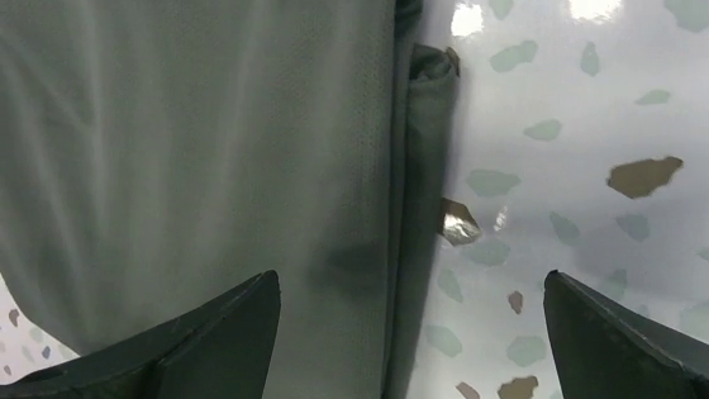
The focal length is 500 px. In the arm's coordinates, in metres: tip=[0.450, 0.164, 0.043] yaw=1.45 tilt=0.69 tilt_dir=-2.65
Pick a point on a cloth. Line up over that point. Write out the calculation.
Cloth: pixel (203, 129)
Going straight down, the gripper lands at: (448, 251)
Offset right in the image ≈ -0.095 m
Offset up in the image ≈ 0.039 m
Image right, in the arm's axes = (cos(yaw), sin(yaw)) = (cos(1.45), sin(1.45)) = (0.121, 0.993)
Image up, in the arm's axes = (-sin(yaw), cos(yaw)) = (-0.993, 0.121)
Move = offset right × image right + offset up × image up = -0.095 × (0.121, 0.993) + 0.039 × (-0.993, 0.121) = (-0.050, -0.090) m
New position = tip + move = (0.450, 0.164) + (-0.050, -0.090) = (0.400, 0.074) m
Length of the move = √((-0.050)² + (-0.090)²) = 0.103 m
Lined up before the move (within 0.02 m)? 0.103 ≥ 0.02, so no
